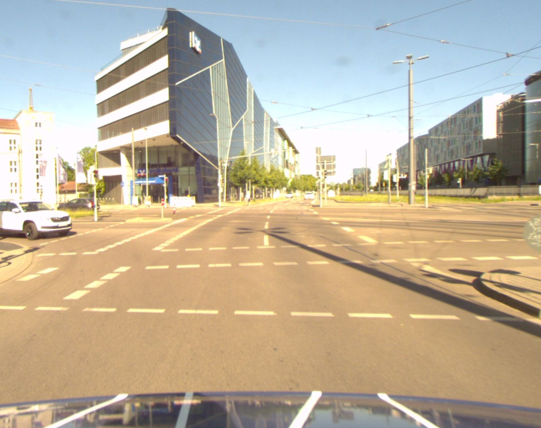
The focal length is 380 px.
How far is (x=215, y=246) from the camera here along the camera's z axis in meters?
11.8

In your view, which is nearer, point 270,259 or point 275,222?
point 270,259

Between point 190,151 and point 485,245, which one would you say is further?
point 190,151

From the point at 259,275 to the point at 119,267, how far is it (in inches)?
138

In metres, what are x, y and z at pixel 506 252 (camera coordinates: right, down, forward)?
(5.47, 0.90, 10.59)

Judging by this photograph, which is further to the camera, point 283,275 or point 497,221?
point 497,221

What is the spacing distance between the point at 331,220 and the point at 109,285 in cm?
1553

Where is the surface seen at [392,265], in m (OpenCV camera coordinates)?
(2.47, 1.09, 8.85)

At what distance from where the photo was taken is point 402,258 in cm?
978

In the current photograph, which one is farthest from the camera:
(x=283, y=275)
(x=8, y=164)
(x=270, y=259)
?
(x=8, y=164)

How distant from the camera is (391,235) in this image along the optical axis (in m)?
14.0

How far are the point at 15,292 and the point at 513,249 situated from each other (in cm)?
1150

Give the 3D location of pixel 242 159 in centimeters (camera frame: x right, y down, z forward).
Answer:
(-406, -708, 4952)

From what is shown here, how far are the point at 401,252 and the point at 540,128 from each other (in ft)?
318

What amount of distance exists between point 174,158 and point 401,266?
46905 millimetres

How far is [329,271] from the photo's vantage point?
8199mm

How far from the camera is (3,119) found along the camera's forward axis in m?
55.1

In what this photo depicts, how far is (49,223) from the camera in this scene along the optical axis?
13.4 metres

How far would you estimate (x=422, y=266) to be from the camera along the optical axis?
885cm

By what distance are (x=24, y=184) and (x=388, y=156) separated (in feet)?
175

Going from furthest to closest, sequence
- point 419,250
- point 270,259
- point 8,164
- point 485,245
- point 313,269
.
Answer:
point 8,164 → point 485,245 → point 419,250 → point 270,259 → point 313,269

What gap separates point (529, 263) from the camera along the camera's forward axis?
9120 mm

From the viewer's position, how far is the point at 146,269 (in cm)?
842
